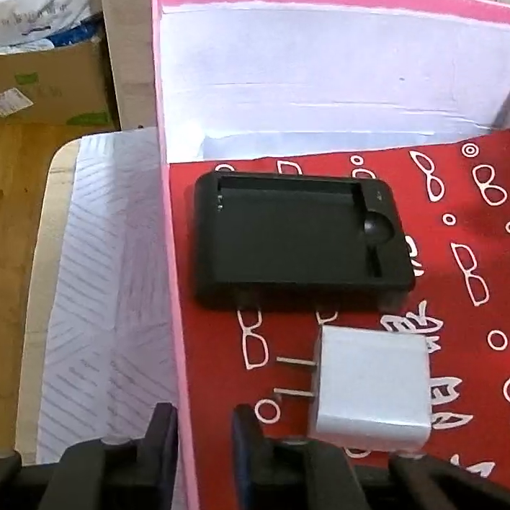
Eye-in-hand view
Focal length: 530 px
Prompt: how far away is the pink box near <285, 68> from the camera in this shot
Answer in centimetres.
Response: Roughly 23.0 cm from the viewpoint.

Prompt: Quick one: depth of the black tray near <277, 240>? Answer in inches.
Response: I'd estimate 8.3 in.

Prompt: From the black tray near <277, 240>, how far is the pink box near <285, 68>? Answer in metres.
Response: About 0.085 m.

